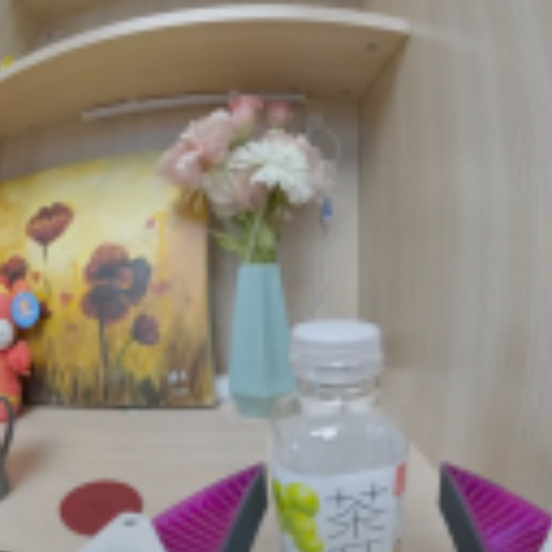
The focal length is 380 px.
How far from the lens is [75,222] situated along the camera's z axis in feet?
1.828

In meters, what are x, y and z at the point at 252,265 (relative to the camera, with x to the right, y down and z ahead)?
(-0.031, -0.014, 0.480)

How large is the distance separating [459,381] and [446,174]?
0.187m

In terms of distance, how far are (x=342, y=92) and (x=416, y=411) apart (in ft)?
1.682

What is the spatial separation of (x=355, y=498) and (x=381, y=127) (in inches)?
19.26

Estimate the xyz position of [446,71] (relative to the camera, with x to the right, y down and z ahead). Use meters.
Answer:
(0.149, -0.202, 0.294)

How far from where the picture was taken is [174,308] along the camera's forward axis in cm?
53.7

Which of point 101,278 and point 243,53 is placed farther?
point 101,278

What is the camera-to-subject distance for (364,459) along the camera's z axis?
0.130 meters

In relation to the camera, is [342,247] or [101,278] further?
[342,247]

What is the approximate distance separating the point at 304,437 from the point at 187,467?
0.279 meters

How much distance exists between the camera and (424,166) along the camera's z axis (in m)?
0.359

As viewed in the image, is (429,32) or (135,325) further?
(135,325)

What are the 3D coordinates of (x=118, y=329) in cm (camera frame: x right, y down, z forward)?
(-23.9, 7.3, 52.8)

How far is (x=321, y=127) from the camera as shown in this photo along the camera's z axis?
61.3cm

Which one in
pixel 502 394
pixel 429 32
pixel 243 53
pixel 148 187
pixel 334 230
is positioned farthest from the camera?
pixel 334 230

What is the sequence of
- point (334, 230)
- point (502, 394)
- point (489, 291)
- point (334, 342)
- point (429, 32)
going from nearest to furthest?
point (334, 342), point (502, 394), point (489, 291), point (429, 32), point (334, 230)

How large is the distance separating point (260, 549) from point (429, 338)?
0.254 metres

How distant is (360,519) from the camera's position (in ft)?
0.423

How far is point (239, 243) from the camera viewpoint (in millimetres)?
495

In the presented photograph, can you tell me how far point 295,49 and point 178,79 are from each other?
19.5cm

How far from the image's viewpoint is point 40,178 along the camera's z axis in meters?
0.574

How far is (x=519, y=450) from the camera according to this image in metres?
0.191
